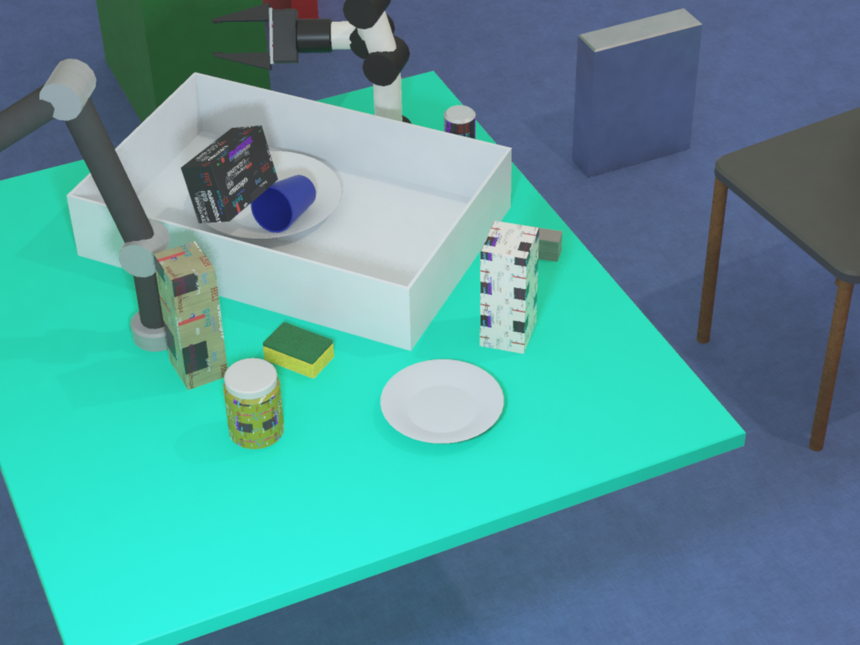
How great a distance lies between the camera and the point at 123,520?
228.9 centimetres

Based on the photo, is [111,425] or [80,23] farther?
[80,23]

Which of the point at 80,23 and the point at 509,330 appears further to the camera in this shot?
the point at 80,23

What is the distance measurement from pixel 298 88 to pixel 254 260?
191.2cm

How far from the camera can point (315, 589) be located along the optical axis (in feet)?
7.254

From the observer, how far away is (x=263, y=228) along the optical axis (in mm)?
2776

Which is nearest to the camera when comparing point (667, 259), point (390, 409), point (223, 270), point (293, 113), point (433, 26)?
point (390, 409)

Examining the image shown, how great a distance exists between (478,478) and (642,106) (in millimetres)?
1878

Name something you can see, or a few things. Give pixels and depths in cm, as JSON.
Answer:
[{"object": "cup", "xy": [283, 203], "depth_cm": 280.8}, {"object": "plate", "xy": [442, 401], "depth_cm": 245.6}]

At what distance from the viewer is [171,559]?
2233 millimetres

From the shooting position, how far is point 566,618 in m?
3.035

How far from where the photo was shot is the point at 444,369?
2.493 m

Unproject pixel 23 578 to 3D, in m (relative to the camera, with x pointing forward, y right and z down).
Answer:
(3.129, -0.759, 0.477)

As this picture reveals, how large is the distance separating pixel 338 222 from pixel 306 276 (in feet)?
0.880

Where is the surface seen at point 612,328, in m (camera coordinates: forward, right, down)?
(2.581, 0.281, 0.010)

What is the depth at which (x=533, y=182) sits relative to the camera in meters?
4.070

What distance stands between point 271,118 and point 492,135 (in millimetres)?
1379

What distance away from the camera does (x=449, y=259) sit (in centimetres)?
260.5
